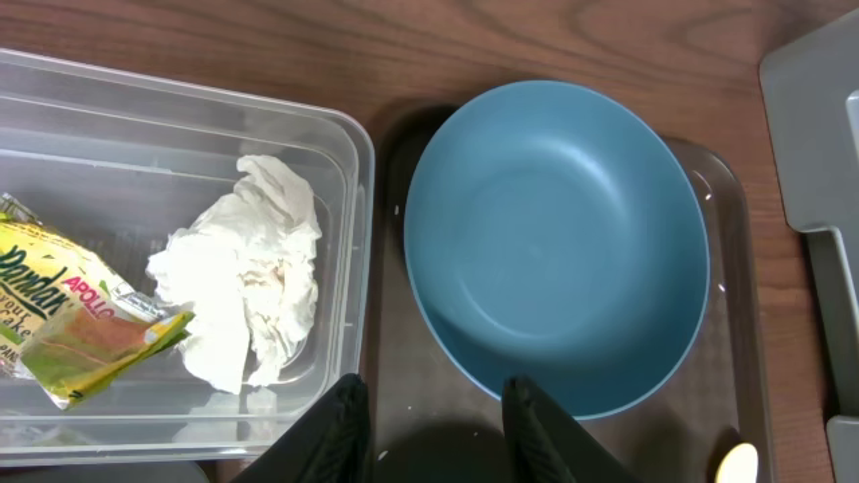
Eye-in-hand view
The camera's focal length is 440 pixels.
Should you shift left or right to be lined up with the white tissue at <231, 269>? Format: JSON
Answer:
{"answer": "left"}
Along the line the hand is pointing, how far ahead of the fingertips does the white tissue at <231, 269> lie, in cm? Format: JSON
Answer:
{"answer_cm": 10.5}
